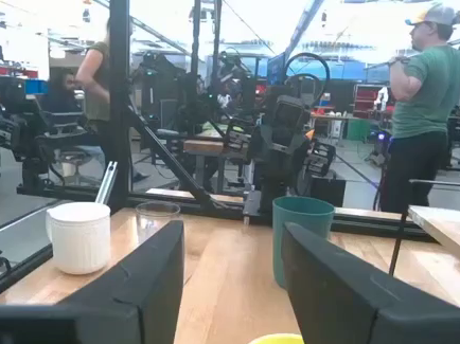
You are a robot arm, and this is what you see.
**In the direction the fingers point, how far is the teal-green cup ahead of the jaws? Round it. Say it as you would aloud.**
Thirteen inches.

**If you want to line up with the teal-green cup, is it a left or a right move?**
Right.

